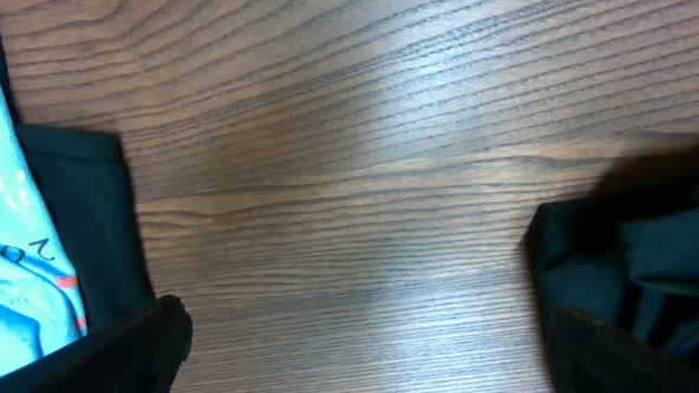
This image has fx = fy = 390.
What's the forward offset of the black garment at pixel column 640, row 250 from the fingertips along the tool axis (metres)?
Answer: 0.09 m
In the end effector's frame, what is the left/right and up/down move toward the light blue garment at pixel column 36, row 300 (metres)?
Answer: left 0.18 m / down 0.08 m
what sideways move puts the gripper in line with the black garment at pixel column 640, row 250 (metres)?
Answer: right 0.14 m
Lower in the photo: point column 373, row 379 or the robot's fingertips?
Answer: point column 373, row 379
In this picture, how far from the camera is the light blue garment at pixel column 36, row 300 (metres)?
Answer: 0.21 m
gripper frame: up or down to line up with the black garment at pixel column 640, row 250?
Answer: down
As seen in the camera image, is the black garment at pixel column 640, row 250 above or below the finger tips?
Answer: above
